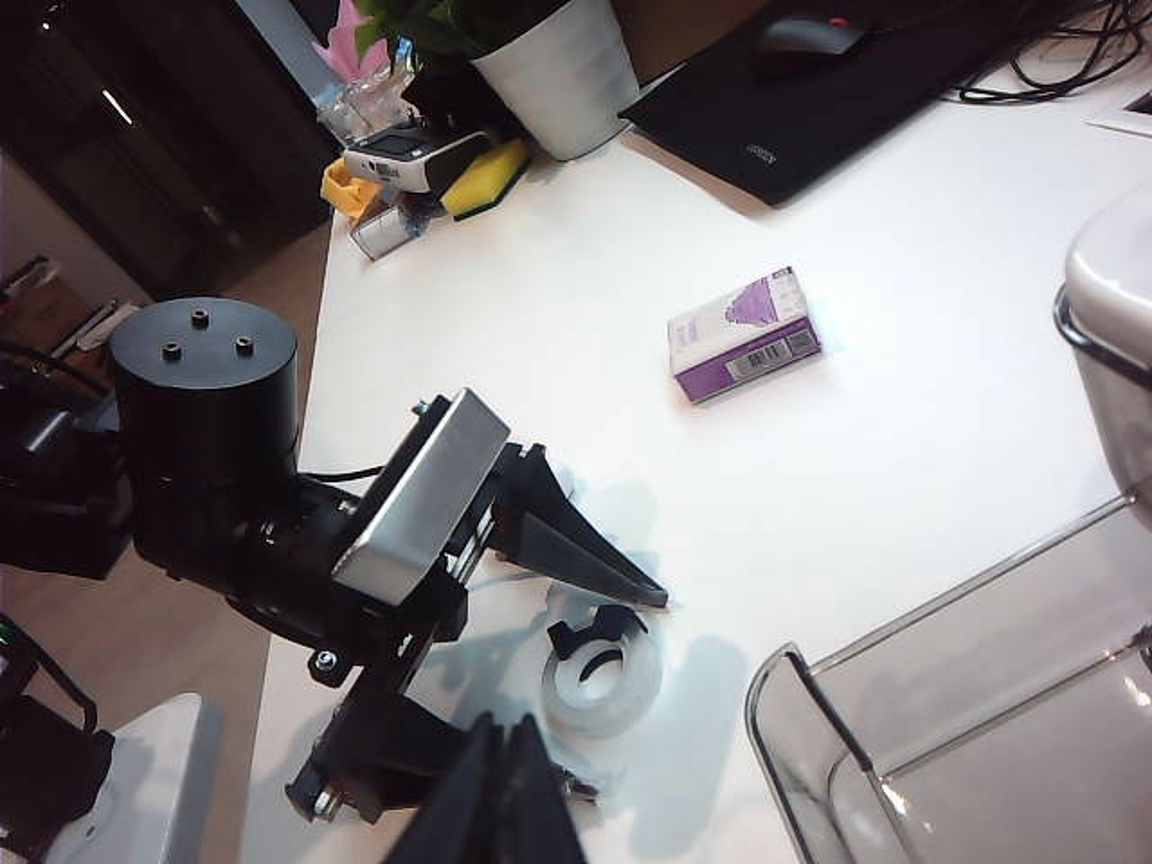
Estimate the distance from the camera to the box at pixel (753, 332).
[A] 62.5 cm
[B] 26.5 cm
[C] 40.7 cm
C
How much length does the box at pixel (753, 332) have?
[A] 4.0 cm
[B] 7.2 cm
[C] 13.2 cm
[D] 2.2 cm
B
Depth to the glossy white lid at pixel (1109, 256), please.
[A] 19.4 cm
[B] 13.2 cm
B
